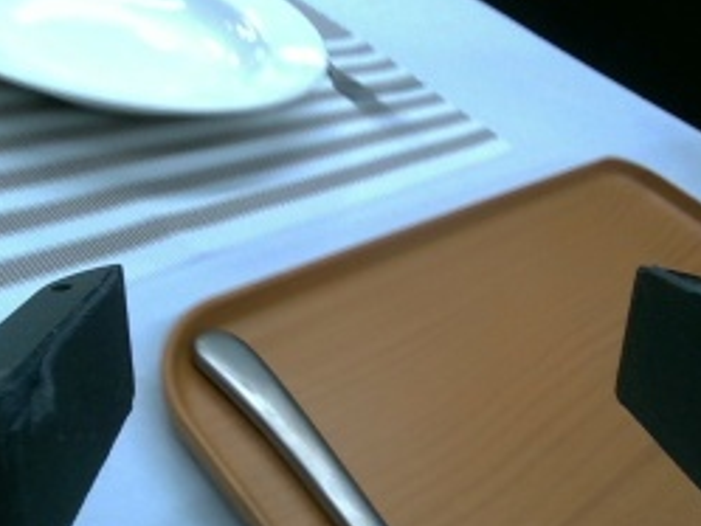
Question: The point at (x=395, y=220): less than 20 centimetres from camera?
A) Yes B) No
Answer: B

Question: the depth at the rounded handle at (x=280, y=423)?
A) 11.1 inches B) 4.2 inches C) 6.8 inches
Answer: C

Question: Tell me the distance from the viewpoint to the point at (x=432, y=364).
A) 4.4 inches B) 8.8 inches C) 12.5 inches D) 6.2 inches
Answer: B

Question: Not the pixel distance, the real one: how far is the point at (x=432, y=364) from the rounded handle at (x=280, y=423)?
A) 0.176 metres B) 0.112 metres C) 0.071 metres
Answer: C

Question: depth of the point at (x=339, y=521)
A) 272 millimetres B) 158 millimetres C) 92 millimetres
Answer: B

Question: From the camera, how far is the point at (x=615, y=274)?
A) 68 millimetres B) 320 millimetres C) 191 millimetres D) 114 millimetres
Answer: B

